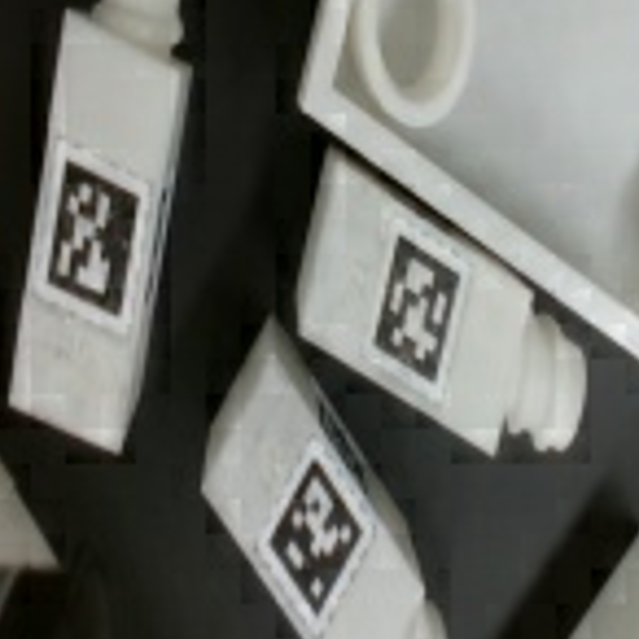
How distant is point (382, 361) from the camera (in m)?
0.202

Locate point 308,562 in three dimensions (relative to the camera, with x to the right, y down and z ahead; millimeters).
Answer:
(-3, 40, 208)

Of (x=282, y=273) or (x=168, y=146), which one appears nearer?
(x=168, y=146)

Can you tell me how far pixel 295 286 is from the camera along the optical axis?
0.744ft

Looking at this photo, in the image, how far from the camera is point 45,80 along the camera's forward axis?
0.214 metres

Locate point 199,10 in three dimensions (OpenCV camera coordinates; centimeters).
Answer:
(-3.7, -5.4, 21.3)

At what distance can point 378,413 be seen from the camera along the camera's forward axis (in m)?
0.234

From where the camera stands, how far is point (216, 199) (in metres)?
0.221

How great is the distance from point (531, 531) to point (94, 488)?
0.149m

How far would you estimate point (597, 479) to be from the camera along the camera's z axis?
244mm

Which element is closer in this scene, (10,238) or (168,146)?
(168,146)

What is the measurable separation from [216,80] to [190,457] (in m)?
0.070

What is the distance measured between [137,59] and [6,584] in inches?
4.85

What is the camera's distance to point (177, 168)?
0.218 m

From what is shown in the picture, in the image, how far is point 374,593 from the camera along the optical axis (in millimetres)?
211

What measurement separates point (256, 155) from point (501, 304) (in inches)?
3.18

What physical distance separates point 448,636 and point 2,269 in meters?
0.163

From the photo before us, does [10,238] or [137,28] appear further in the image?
[10,238]

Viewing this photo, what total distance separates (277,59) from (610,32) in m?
0.109

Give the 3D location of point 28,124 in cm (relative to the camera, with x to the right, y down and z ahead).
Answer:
(-8.9, -3.4, 21.5)

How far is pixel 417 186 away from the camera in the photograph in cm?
19.5
